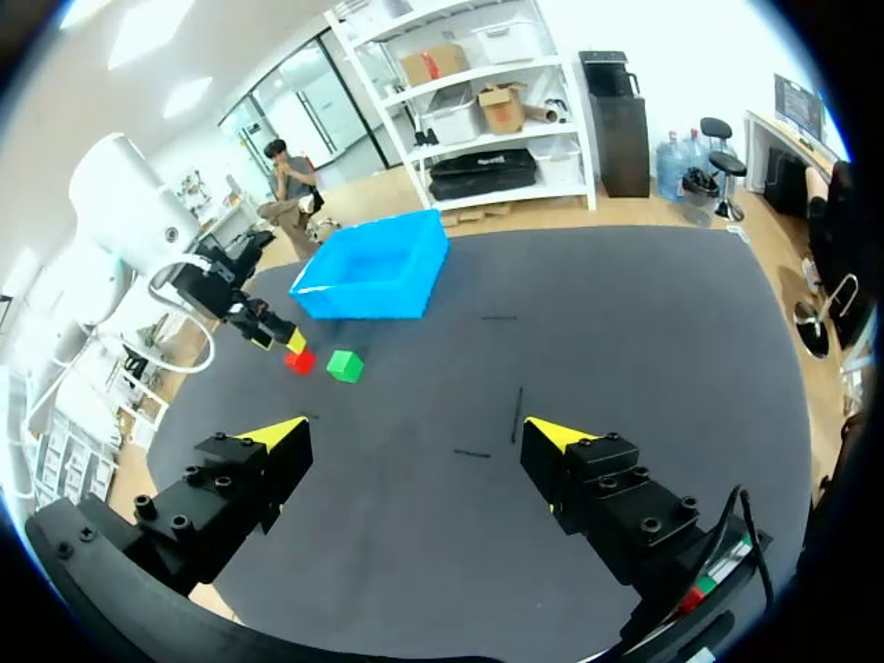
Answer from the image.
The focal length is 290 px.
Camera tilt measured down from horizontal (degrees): 46°
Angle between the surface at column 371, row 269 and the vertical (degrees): 86°
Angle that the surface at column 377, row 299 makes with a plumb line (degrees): 4°
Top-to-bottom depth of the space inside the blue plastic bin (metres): 0.073 m
